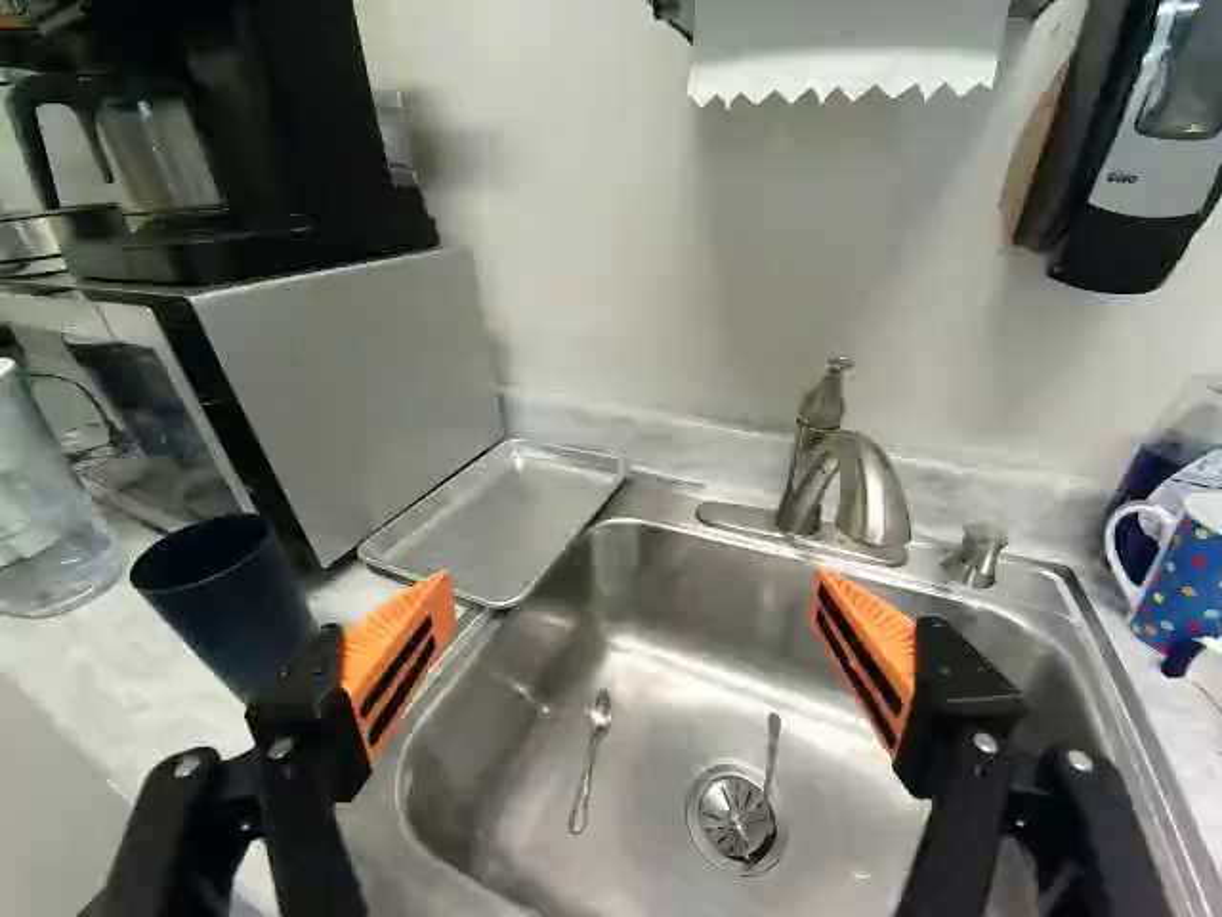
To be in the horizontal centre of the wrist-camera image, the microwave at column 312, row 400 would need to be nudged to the right.
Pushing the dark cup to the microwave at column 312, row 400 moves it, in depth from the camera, farther
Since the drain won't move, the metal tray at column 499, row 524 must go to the right in the image to meet it.
